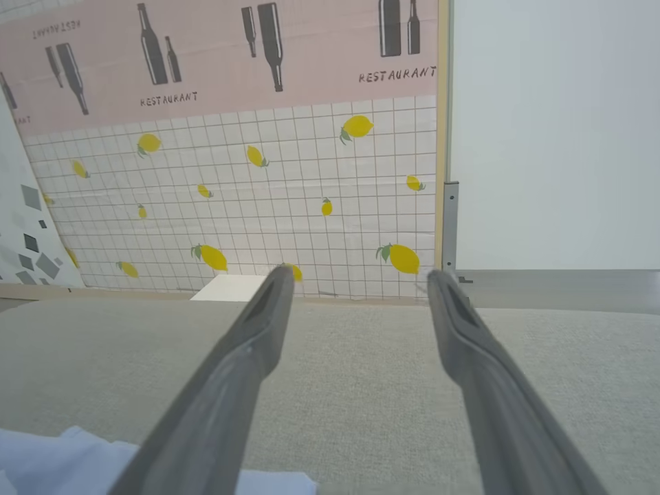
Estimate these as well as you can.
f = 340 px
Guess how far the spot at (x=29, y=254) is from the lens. About 128.6 centimeters
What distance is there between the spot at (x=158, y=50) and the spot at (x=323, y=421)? About 94.1 centimeters
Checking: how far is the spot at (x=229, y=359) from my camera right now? About 7.7 centimeters
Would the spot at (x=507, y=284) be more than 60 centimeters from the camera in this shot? Yes
